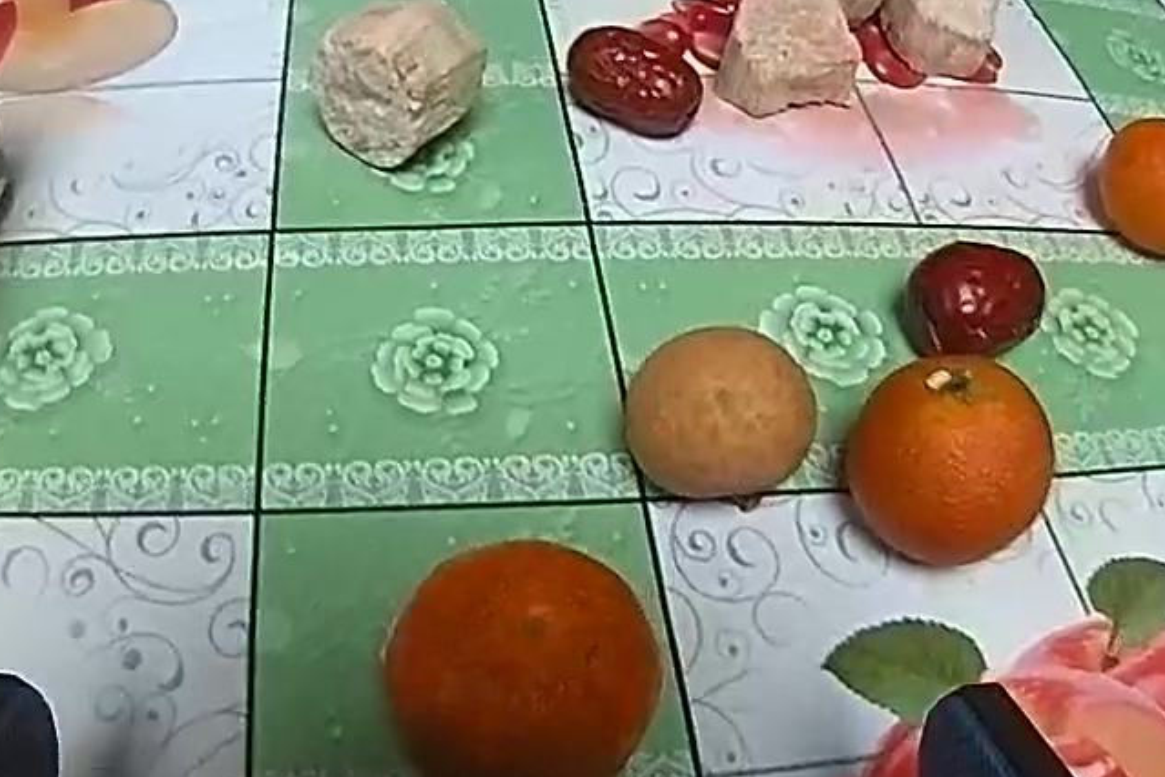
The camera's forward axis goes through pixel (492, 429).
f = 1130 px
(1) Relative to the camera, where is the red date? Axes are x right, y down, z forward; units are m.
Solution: 0.029, -0.063, 0.215
